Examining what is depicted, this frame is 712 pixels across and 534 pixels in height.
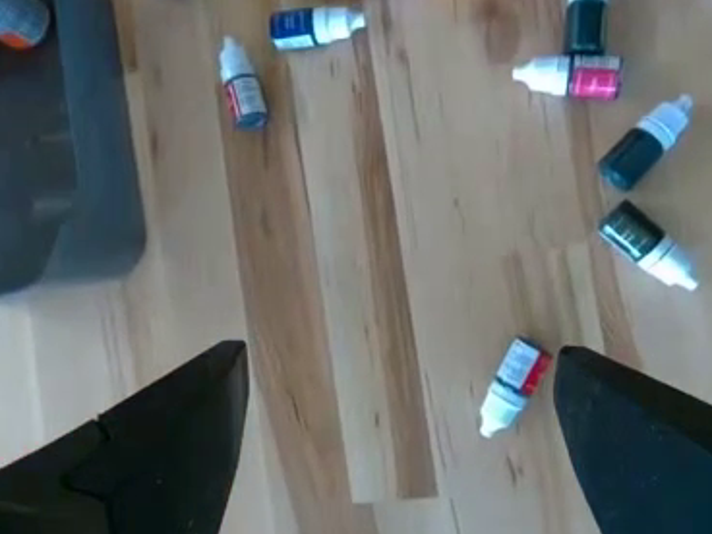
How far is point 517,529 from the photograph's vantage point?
30.1 cm

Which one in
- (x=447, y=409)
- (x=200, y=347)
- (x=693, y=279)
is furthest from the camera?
(x=200, y=347)

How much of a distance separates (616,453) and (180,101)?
1.049ft

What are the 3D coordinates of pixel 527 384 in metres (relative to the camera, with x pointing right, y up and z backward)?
(0.079, -0.054, -0.287)

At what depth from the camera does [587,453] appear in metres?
0.094

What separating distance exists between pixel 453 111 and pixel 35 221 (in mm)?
249

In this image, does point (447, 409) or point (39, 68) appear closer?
point (447, 409)

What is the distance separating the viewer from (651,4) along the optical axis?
296 millimetres

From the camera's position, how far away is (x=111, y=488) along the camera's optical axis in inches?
2.40

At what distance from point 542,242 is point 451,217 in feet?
0.150

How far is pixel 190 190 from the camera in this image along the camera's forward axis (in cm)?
34.8

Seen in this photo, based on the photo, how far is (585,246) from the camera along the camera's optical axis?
0.979 feet

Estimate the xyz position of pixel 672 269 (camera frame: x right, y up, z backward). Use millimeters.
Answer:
(140, -1, -275)

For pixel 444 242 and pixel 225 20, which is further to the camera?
pixel 225 20

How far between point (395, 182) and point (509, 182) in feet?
0.187

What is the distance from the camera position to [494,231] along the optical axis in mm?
309

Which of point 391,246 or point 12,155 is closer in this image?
point 391,246

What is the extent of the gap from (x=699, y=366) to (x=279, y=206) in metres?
0.219

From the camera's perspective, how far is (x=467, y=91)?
31.4 cm

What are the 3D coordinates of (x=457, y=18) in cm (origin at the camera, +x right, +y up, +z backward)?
(5.2, 12.6, -31.7)

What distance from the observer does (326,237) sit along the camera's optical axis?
1.079 feet

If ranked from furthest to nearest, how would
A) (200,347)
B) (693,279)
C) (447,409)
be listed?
(200,347) > (447,409) > (693,279)

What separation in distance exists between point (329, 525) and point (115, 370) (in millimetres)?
148
